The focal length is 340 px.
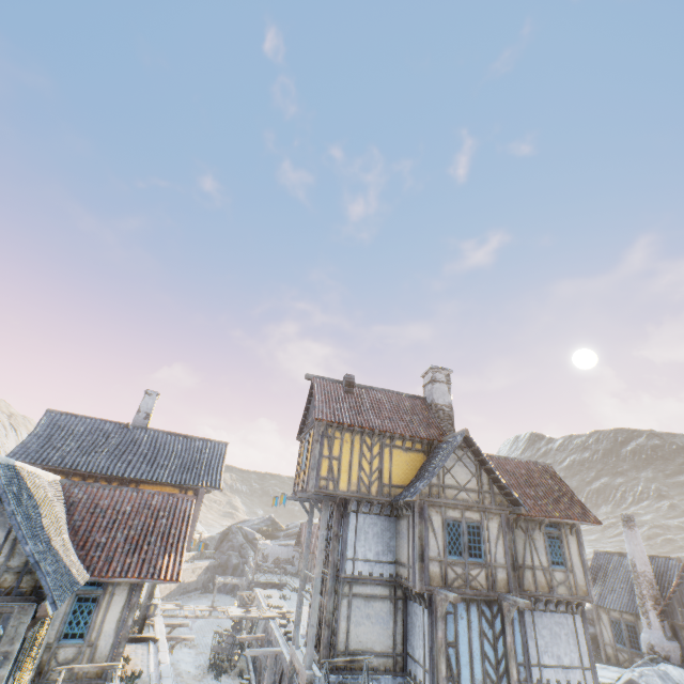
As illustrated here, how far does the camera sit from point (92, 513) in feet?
45.5

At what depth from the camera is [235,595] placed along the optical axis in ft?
145

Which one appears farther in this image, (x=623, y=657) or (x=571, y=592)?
(x=623, y=657)

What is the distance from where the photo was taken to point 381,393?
19.4 m

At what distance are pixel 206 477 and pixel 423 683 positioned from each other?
1413cm

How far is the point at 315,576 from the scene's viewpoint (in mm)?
13859

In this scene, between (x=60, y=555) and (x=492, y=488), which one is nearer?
(x=60, y=555)

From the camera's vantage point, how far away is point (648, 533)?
218 ft

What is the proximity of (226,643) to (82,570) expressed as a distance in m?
18.0

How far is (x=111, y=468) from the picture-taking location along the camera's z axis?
17.9 metres

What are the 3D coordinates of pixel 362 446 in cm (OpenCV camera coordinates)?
(98, 488, 1600)

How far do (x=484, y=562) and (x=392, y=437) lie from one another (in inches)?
236

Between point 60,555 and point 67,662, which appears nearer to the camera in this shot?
point 60,555

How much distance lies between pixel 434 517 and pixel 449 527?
27.1 inches

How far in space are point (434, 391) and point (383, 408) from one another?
12.4ft

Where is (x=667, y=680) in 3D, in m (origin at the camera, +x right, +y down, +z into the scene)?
(14.25, 14.81, 14.98)

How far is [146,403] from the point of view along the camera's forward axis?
2198 centimetres

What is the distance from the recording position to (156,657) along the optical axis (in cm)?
1481

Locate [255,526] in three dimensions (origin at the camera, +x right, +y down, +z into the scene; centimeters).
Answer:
(-1448, 3103, 5756)

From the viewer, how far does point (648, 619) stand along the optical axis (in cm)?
1839

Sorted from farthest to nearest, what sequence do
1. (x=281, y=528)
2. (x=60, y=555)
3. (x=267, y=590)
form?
1. (x=281, y=528)
2. (x=267, y=590)
3. (x=60, y=555)

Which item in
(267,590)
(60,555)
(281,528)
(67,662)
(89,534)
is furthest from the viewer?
(281,528)

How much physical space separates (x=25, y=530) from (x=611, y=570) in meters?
31.4
